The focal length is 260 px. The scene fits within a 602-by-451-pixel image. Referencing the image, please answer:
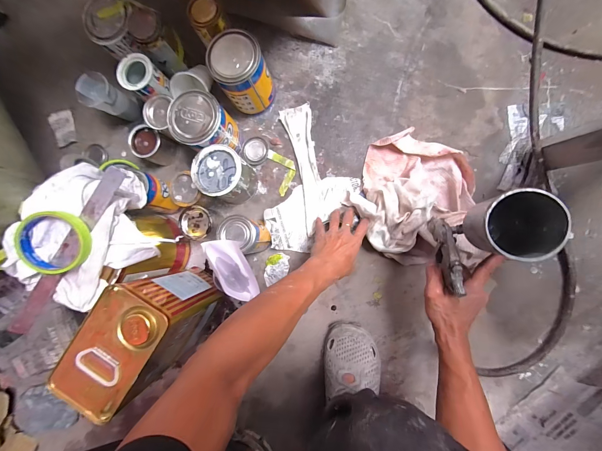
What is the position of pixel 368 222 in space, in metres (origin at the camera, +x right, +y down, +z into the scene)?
(0.137, -0.007, 0.530)

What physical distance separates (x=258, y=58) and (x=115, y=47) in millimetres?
311

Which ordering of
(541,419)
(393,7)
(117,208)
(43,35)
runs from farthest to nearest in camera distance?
(43,35) → (393,7) → (541,419) → (117,208)

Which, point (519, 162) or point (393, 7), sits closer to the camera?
point (519, 162)

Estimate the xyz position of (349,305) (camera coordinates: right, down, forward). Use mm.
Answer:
(105, 173, 564)

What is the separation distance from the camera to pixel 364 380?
0.509 m

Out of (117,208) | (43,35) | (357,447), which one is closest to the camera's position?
(357,447)

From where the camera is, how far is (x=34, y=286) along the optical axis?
0.405 m

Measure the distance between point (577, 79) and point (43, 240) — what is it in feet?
3.412

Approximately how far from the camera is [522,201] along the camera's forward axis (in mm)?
354

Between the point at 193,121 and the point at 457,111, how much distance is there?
54.4 cm

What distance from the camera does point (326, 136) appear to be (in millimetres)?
596

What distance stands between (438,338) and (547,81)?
591mm

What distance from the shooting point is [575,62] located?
0.549 meters

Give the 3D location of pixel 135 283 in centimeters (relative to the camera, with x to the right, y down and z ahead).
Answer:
(-24.7, 8.6, 38.8)

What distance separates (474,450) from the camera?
1.055 feet

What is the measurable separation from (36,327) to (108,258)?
354mm

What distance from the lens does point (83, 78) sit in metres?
0.567

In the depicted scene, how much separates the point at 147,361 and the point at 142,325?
0.167ft

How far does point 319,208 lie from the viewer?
1.896ft

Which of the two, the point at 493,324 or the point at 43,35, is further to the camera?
the point at 43,35

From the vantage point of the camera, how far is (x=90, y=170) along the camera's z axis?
17.39 inches
